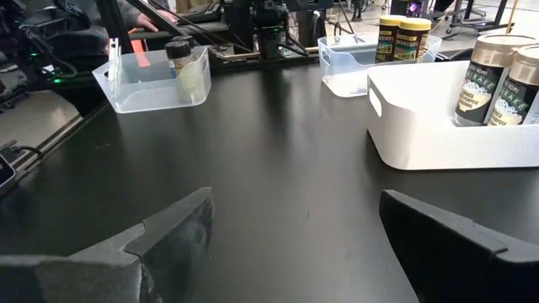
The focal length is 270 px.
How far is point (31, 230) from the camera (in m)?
0.284
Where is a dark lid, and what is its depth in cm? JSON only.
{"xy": [177, 47], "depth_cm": 48.7}
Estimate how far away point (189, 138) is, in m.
0.422
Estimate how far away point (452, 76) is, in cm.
36.7
